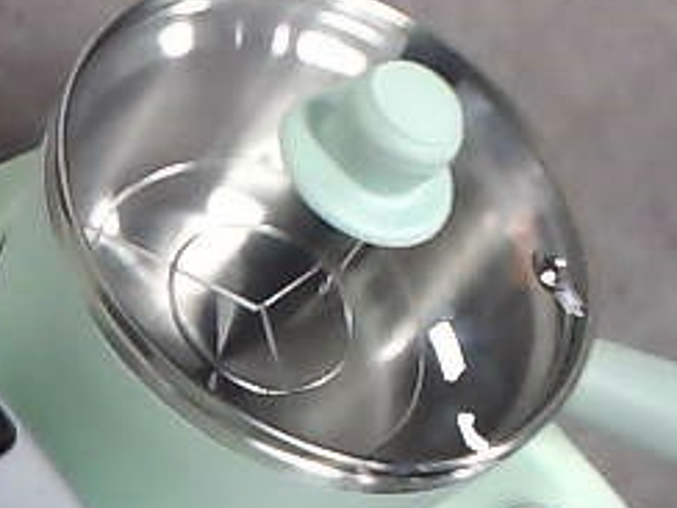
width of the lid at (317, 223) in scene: 5.9 inches
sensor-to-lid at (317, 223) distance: 13.0 inches
